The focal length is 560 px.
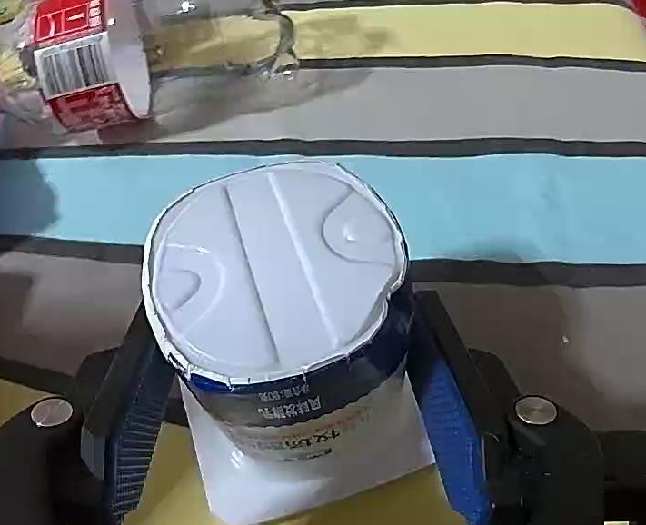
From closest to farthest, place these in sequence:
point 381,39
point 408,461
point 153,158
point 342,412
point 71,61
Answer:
point 342,412, point 408,461, point 71,61, point 153,158, point 381,39

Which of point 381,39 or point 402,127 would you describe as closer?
point 402,127

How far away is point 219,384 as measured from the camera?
0.08 metres

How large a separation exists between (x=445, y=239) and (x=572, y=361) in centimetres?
5.3

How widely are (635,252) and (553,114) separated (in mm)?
63

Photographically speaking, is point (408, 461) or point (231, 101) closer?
point (408, 461)

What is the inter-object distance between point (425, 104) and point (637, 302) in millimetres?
106

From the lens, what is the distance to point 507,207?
0.17 metres

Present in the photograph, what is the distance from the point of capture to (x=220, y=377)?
8.1 cm

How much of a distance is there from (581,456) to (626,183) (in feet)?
0.40

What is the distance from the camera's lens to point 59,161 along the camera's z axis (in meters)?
0.22

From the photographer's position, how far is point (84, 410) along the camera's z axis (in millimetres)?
79

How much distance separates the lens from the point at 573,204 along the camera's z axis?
6.35 inches

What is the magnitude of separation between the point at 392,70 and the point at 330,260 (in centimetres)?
14.8

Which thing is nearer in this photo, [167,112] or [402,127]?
[402,127]

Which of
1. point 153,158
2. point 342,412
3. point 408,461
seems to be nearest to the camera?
point 342,412

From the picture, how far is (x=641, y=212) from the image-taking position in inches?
6.07

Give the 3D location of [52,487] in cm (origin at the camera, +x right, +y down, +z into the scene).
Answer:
(-3.5, 3.2, 6.5)

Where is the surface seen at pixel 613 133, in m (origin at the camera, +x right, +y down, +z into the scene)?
(0.103, -0.041, 0.174)

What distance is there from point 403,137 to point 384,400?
0.11m

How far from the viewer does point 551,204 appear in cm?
16.3

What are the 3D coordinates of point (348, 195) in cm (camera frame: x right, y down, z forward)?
(0.4, -1.2, 9.8)

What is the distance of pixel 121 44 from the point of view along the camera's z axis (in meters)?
0.17
